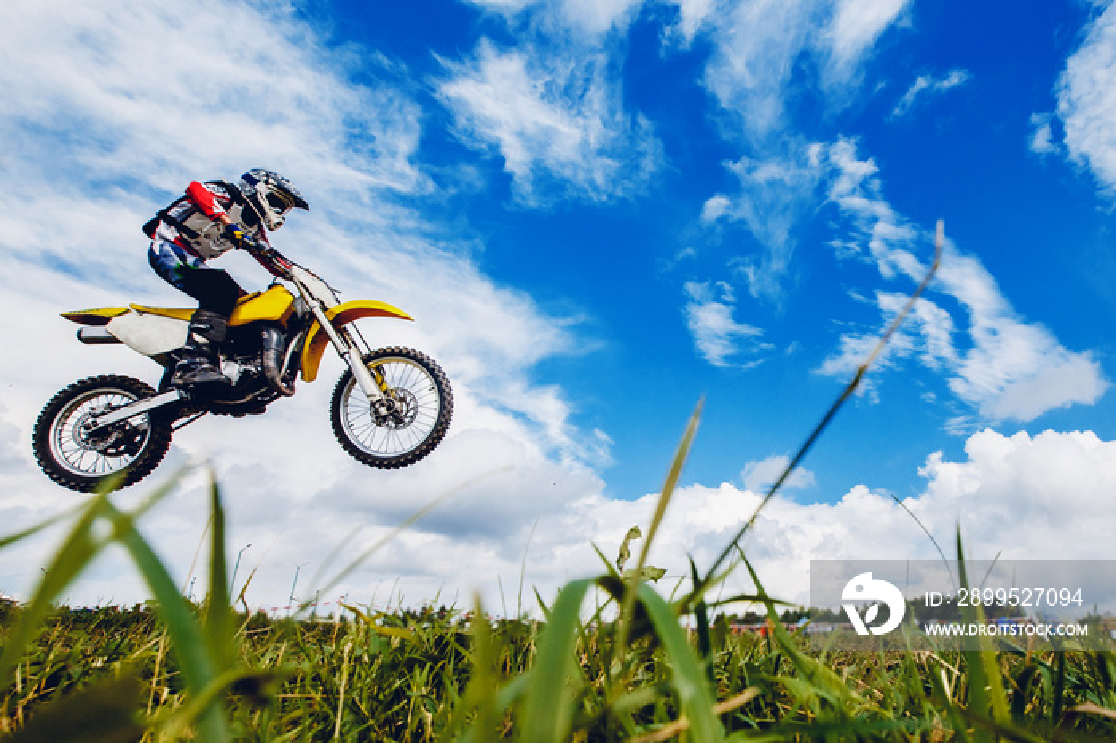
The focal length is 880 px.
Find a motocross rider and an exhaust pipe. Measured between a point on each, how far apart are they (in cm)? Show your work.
Motocross rider: pixel (206, 241), depth ≈ 453.3 cm
Exhaust pipe: pixel (275, 361), depth ≈ 418.5 cm
Gap across the image ≈ 77.9 cm
Depth gap = 453.3 - 418.5 = 34.8 cm
Total distance = sqrt(gap across the image^2 + depth gap^2) = sqrt(77.9^2 + 34.8^2) = 85.3 cm
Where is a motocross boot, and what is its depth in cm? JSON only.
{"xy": [201, 351], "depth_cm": 428.0}
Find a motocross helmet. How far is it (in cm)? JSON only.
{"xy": [270, 196], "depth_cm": 478.1}
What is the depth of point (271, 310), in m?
4.299
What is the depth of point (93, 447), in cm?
435.9
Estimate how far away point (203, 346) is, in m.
4.292
